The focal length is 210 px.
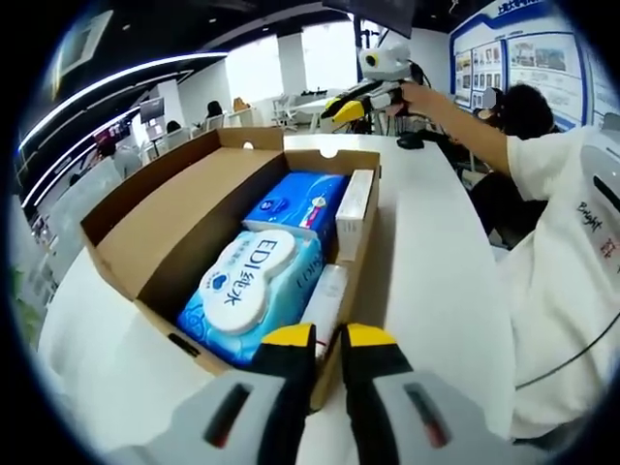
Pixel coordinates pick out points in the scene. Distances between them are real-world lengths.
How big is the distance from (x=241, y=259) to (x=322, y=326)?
0.093 meters

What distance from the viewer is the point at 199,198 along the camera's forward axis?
0.205m

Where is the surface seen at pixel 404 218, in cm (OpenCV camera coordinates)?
(12.6, -2.8, 30.1)

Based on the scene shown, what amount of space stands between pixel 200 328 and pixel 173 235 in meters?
0.093

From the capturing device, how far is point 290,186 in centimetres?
27.3

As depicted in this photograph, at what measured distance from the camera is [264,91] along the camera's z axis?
12.220 feet

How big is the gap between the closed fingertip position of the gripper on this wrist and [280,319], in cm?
4.0

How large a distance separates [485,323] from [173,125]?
3448mm

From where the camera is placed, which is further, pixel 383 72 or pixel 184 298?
pixel 383 72

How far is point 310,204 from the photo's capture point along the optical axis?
236 mm

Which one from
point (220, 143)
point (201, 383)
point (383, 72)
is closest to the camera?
point (201, 383)

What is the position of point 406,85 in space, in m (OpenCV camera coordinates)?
(0.147, -0.268, 0.267)

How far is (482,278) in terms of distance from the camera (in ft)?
0.658

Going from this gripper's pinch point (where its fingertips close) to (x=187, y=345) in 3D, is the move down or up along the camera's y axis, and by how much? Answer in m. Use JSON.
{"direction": "down", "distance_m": 0.021}

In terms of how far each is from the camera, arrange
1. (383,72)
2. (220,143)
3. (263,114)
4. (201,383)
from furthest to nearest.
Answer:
(263,114) → (220,143) → (383,72) → (201,383)

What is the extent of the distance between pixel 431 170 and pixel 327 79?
14.850 ft

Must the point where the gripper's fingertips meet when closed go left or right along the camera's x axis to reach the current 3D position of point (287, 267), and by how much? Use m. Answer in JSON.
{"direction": "left", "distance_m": 0.029}

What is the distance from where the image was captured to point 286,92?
3.754 m

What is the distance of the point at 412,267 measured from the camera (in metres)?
0.230

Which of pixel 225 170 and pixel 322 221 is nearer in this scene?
pixel 322 221

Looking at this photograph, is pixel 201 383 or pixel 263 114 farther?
pixel 263 114

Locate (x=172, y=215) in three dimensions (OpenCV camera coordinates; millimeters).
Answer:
(-169, -23, 179)

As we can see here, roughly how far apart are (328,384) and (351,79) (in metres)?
4.839

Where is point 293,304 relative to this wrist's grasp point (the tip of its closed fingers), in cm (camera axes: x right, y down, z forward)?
(-2.3, 0.7, 3.7)

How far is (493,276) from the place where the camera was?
0.199 m

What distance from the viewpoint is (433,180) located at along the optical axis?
0.393 meters

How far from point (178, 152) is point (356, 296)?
0.345 m
